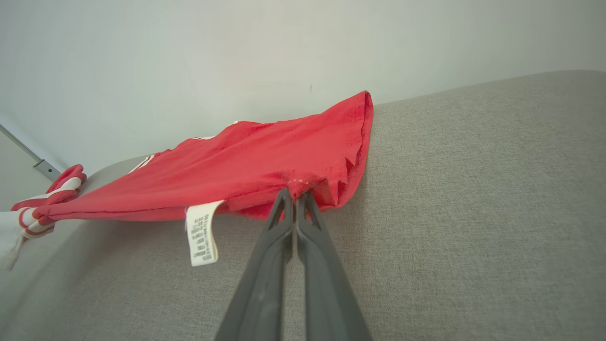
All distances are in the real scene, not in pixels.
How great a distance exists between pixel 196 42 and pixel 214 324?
0.52 m

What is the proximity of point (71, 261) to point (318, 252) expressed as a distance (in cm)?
42.0

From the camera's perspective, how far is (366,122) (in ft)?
0.98

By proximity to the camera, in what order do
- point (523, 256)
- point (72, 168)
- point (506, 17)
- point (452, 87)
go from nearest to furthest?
point (523, 256), point (506, 17), point (452, 87), point (72, 168)

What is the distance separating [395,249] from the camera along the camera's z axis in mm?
168

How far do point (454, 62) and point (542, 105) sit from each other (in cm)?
23.0

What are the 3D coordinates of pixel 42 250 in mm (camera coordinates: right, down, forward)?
(-444, 141, 374)

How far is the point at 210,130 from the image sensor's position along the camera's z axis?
62.8 centimetres

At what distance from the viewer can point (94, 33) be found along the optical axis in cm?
51.1

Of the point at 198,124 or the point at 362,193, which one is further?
the point at 198,124

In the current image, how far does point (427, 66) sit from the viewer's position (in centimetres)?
43.6

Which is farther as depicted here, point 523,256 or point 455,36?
point 455,36

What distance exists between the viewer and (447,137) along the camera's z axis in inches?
9.47

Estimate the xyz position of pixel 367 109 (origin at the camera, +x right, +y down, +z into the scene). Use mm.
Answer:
(89, -80, 316)

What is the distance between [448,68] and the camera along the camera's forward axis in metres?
0.43

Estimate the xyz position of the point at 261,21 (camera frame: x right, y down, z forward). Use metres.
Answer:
(-0.077, -0.281, 0.439)

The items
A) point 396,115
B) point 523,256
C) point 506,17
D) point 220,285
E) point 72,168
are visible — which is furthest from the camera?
point 72,168

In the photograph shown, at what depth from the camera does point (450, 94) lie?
31.3 cm

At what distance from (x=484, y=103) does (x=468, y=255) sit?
21.1 cm

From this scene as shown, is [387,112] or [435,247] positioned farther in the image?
[387,112]

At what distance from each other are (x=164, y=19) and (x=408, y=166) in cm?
54.8

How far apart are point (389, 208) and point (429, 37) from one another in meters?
0.37

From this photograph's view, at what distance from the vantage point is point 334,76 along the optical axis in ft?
1.57
